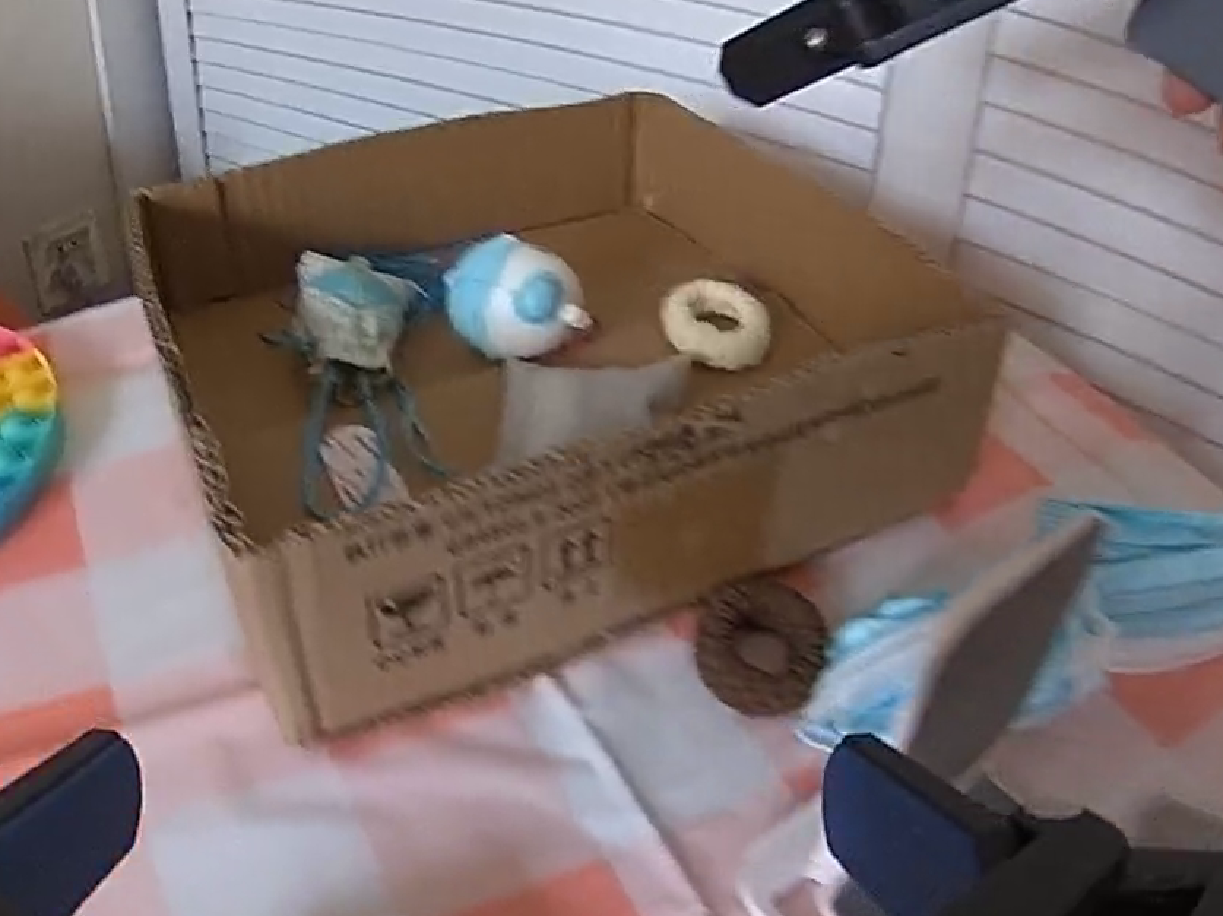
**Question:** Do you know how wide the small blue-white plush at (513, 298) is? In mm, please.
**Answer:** About 48 mm

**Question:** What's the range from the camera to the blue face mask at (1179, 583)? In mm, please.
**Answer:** About 267 mm

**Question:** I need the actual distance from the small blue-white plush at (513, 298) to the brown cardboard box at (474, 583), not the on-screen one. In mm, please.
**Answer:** About 144 mm

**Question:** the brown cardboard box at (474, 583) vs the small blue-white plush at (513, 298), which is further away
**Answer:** The small blue-white plush

